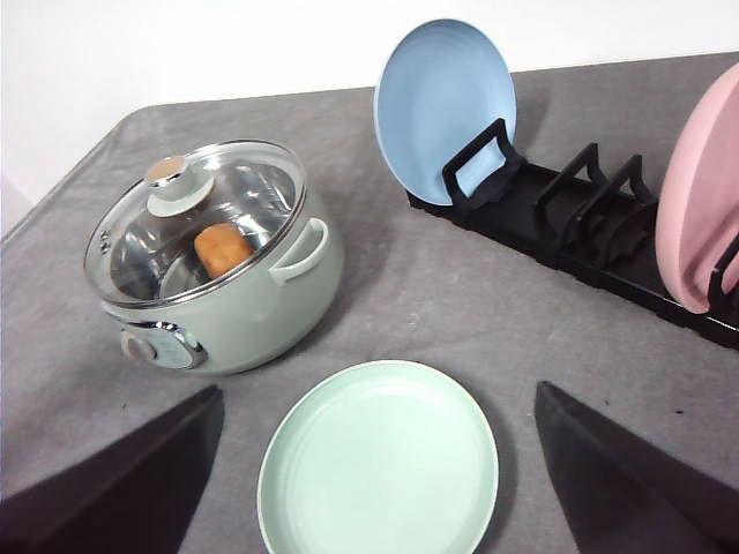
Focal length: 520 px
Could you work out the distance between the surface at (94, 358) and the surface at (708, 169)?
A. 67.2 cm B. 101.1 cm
A
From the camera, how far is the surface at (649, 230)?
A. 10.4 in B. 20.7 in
B
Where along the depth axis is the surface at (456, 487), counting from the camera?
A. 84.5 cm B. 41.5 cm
B
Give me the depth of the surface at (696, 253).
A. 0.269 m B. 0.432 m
B
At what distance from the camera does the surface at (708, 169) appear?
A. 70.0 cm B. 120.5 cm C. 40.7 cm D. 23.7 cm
C
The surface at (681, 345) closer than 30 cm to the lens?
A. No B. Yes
A
